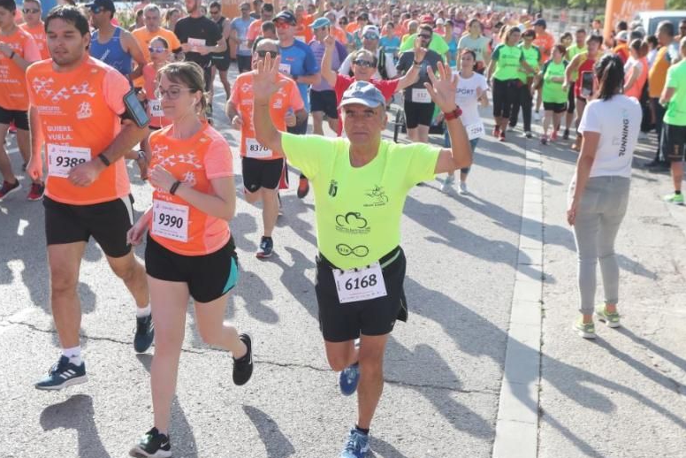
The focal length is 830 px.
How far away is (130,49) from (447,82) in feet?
18.3

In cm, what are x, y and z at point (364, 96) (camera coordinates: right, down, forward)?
(10, -59, 369)

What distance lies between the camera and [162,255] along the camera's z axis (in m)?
4.01

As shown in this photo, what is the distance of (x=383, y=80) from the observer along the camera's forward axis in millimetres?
9696

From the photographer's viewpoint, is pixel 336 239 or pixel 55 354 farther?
pixel 55 354

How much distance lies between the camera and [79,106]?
4.50 meters

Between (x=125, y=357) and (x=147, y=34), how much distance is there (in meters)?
6.86

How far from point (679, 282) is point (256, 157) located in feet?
12.5

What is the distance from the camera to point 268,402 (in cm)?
462

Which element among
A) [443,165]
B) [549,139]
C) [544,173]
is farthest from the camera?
[549,139]

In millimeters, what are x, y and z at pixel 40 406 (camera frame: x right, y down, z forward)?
(-1627, 952, 4454)

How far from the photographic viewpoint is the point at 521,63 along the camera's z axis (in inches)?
545

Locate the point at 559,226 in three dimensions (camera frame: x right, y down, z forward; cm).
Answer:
(233, -2, 890)

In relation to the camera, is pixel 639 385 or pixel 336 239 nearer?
pixel 336 239

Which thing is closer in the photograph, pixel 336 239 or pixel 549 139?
pixel 336 239

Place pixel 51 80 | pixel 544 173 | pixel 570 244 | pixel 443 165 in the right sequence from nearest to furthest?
pixel 443 165
pixel 51 80
pixel 570 244
pixel 544 173

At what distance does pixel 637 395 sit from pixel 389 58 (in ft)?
20.7

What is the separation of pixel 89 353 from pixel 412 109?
6315 mm

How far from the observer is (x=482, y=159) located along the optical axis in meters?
12.6

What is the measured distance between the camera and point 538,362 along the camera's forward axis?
5.32m

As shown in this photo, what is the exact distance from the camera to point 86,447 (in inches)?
159

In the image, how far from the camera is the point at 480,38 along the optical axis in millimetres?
15600

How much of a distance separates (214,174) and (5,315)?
2589 millimetres
